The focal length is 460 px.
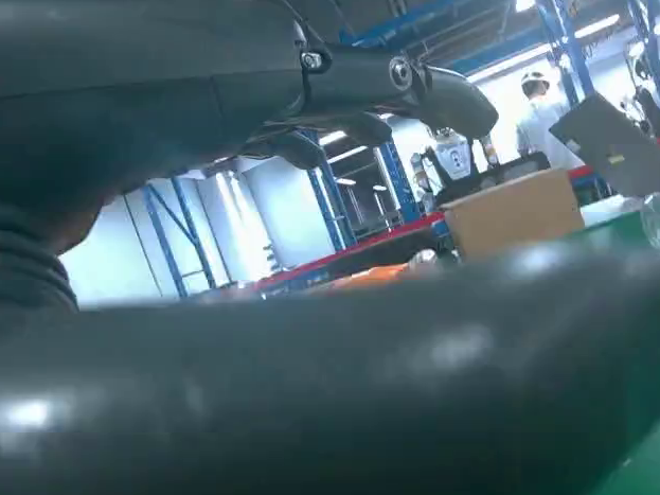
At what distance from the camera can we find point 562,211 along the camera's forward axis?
0.784m

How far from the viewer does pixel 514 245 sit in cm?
80.9

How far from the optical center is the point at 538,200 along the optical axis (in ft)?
2.605

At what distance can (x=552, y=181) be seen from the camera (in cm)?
78.7
